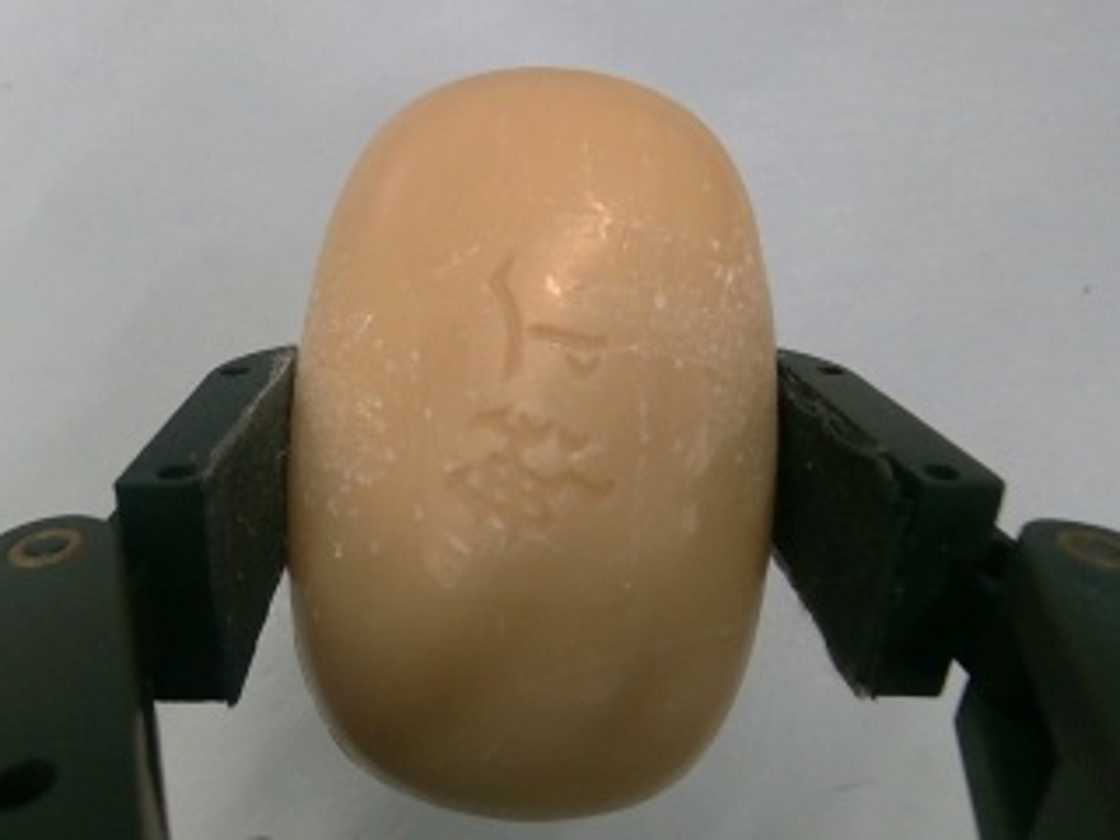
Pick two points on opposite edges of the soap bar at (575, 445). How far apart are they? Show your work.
Real size ≈ 5.7 cm
Edge pixels: (292, 432), (771, 455)
Size in the image = √((771 - 292)² + (455 - 432)²) = 480 px
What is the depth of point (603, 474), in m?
0.079
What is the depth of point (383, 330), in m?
0.085
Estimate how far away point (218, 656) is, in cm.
7.7
